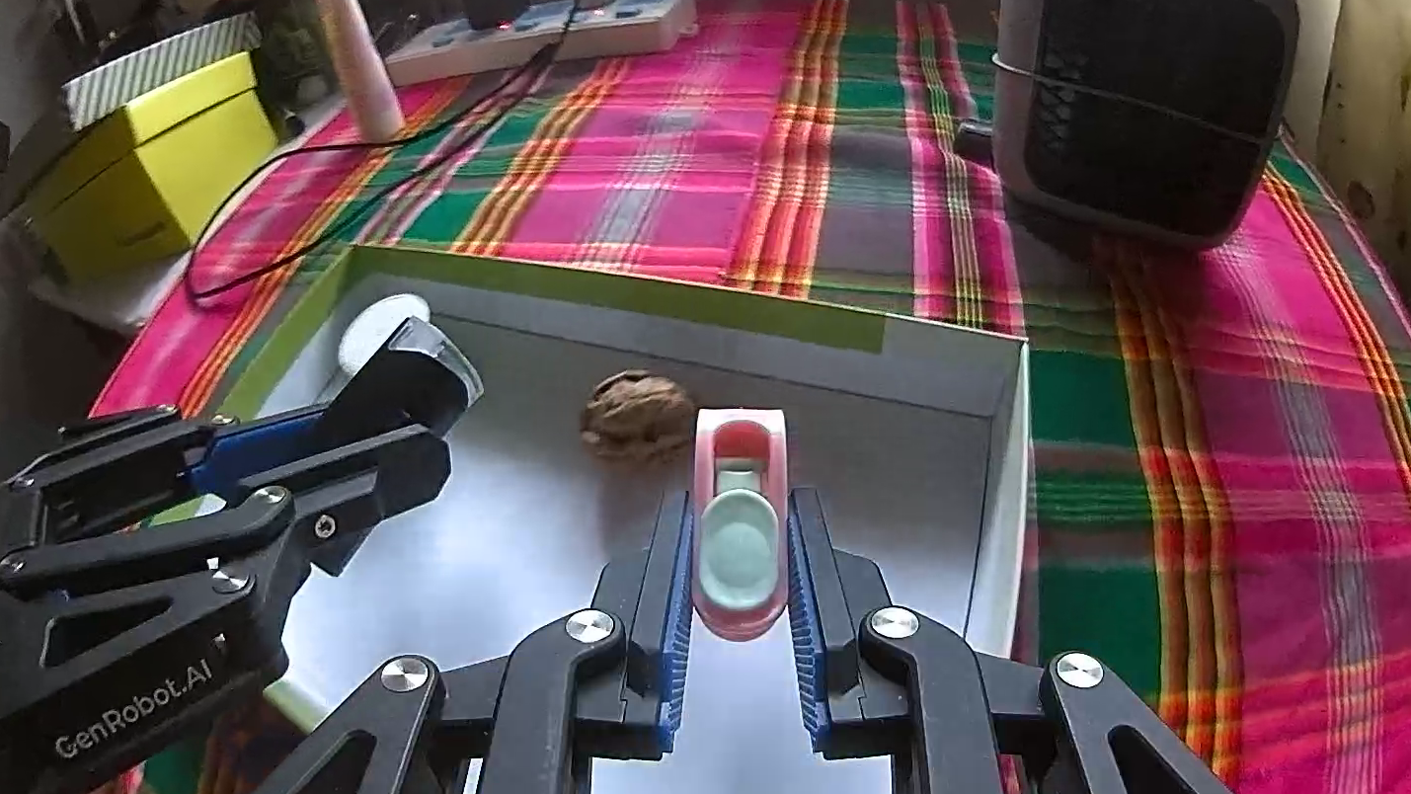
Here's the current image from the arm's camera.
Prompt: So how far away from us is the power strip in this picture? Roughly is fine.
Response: Depth: 0.35 m.

